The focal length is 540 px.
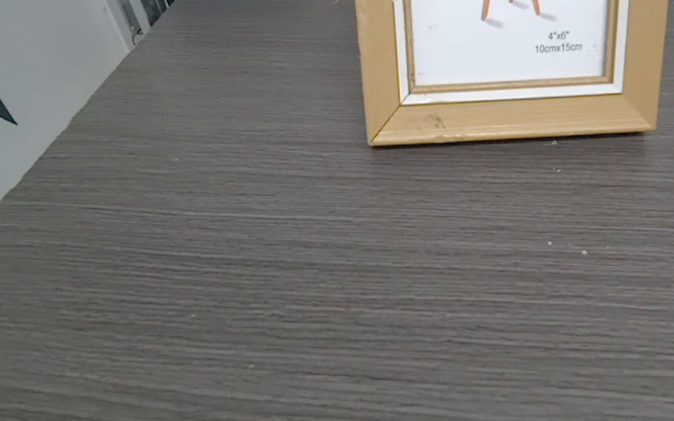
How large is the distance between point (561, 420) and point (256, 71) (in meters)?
0.287

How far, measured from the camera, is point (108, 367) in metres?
0.216

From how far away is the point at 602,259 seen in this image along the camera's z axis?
8.21 inches

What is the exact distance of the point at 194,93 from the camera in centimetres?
36.7

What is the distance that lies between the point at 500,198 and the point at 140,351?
0.164 m

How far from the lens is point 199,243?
0.259 meters

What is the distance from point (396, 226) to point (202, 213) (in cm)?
9.5

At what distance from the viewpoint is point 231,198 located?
279 mm

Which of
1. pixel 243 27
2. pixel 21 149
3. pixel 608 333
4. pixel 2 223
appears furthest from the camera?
pixel 243 27

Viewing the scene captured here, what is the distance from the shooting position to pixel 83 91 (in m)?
0.439

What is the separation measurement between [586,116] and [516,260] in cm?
9.3

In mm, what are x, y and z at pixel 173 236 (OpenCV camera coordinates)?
(-72, 13, 265)

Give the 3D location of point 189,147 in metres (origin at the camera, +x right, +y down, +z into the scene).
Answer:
(-0.077, -0.030, 0.320)

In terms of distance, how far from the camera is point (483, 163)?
0.269 meters

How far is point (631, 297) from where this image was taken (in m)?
0.192

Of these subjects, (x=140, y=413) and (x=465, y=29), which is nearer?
(x=140, y=413)

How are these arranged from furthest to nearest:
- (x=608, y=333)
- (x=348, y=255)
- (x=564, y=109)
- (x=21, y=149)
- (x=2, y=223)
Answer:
(x=21, y=149) > (x=2, y=223) > (x=564, y=109) > (x=348, y=255) > (x=608, y=333)

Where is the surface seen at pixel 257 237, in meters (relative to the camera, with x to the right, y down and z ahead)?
(-0.033, 0.013, 0.254)

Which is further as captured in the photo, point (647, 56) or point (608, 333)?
point (647, 56)

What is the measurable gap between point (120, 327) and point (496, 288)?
0.495 feet

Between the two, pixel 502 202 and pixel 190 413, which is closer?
pixel 190 413

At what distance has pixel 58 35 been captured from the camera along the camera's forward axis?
428mm

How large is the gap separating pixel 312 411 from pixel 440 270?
2.98 inches
